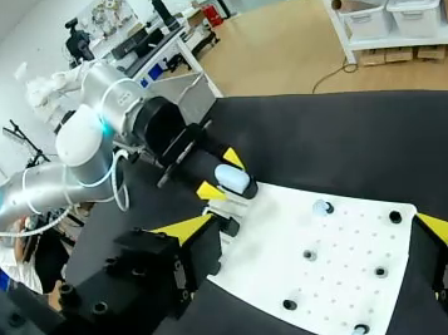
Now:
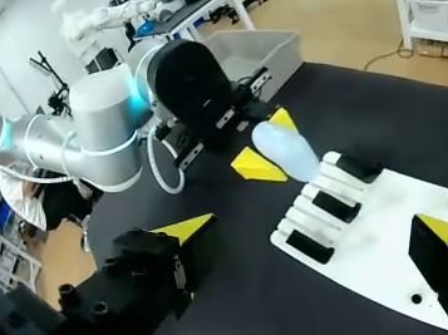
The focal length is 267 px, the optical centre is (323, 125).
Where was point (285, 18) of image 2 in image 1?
[237, 56]
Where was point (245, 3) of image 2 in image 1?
[197, 47]
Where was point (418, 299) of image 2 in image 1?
[291, 303]
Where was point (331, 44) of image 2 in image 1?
[280, 73]
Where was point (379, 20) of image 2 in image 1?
[323, 41]
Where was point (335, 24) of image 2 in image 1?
[282, 53]
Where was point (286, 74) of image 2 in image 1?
[201, 112]
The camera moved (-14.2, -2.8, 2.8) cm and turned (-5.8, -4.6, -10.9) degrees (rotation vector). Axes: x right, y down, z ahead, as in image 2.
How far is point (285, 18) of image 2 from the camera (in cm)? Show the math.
Match in image 1: (237, 56)
Lens distortion: too large to triangulate
Depth by eye ≈ 274.8 cm
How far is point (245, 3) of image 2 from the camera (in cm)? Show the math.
Match in image 1: (197, 47)
Lens distortion: too large to triangulate
Depth by eye ≈ 328.8 cm
